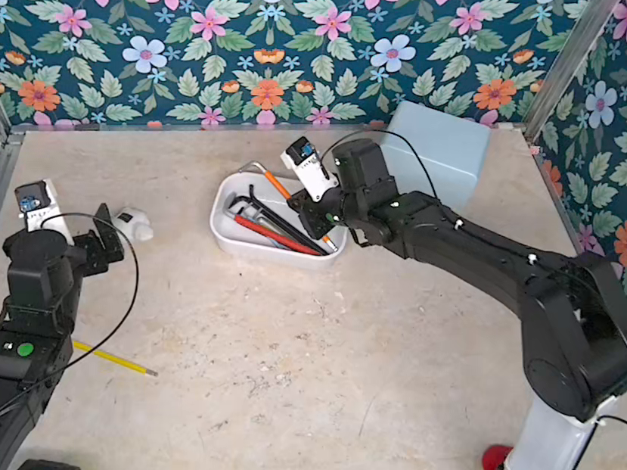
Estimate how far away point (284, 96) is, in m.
1.202
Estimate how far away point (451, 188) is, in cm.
94.1
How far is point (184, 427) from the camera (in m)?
0.836
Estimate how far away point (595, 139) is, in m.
1.054
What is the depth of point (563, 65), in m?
1.111
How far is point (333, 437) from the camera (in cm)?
83.2
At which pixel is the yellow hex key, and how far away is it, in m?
(142, 369), 0.895 m
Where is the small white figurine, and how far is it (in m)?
(133, 221), 1.028 m
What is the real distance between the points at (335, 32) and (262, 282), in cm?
50.4
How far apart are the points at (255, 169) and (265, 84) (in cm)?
29.5
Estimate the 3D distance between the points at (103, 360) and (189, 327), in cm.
14.9
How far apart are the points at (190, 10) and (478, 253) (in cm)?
69.3
